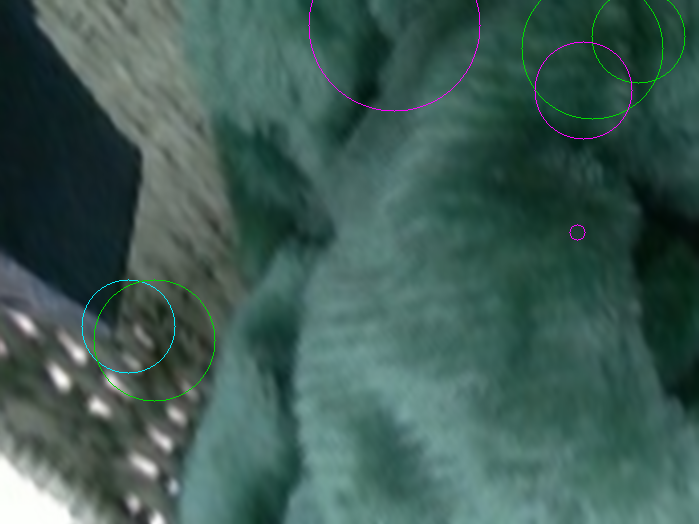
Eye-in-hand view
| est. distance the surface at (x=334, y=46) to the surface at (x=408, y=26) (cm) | 1.2 |
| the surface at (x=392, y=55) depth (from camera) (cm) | 13.8 |
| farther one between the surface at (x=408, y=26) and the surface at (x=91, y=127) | surface at (x=408, y=26) |
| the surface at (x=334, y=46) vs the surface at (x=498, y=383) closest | surface at (x=498, y=383) |
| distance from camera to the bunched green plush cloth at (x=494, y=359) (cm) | 11.2 |
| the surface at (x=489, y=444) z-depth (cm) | 11.1 |
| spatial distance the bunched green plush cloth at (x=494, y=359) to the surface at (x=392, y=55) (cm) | 5.3 |
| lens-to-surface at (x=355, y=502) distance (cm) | 12.2 |
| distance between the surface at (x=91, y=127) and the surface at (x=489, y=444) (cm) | 5.9 |
